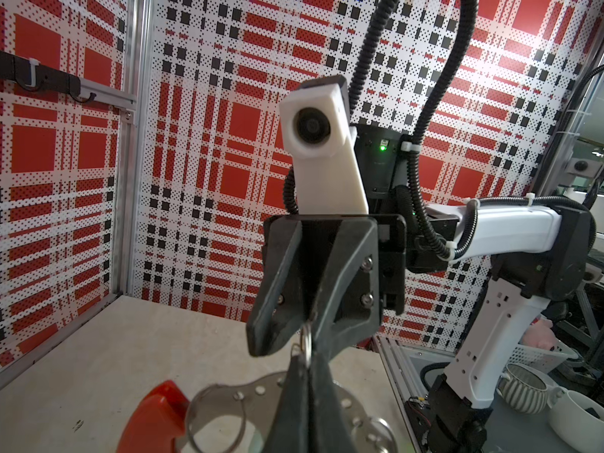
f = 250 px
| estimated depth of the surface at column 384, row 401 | 22.1 inches. |
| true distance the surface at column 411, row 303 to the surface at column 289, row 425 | 30.3 inches. |
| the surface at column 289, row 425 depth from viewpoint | 2.5 inches. |
